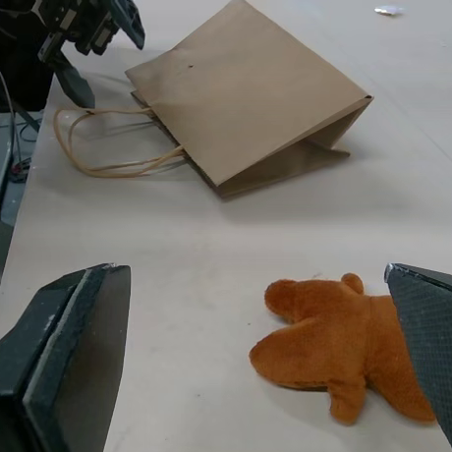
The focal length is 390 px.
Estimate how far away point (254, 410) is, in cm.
19.9
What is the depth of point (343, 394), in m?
0.186
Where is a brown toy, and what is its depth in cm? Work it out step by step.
Location: (342, 344)
Endpoints: (338, 281), (343, 423)
Span in pixels = sqrt((343 - 338)^2 + (423 - 281)^2) = 142 px
Physical span: about 7.3 cm
Depth = focal length * physical span / span in pixels = 390 * 7.3 / 142 = 20.0 cm
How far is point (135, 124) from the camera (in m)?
0.381
